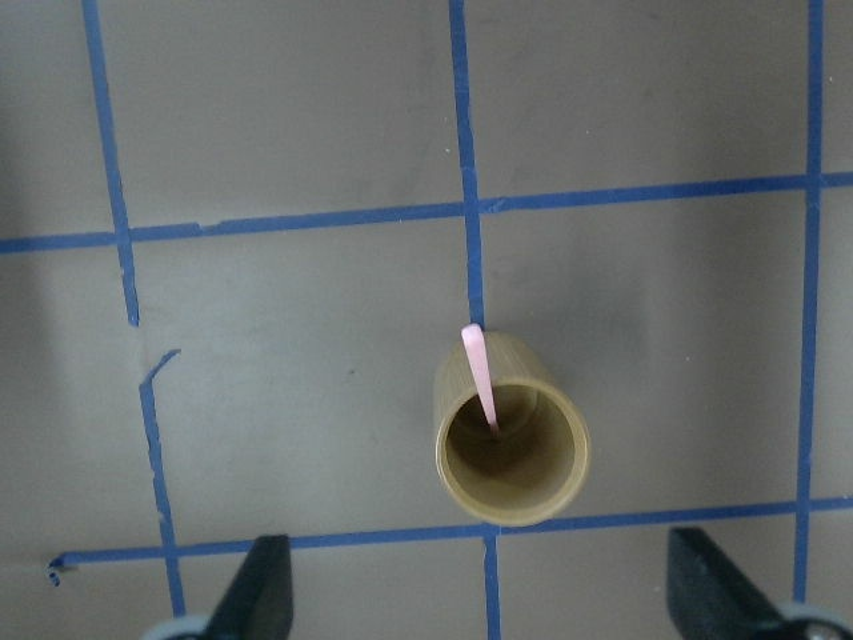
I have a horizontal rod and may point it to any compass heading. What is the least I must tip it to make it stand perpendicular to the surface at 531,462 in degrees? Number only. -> 1
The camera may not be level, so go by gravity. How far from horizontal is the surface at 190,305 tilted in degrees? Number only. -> 0
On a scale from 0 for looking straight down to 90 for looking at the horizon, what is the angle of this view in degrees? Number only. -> 10
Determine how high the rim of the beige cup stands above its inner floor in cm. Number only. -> 11.9
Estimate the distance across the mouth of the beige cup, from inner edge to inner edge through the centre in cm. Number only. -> 7.5
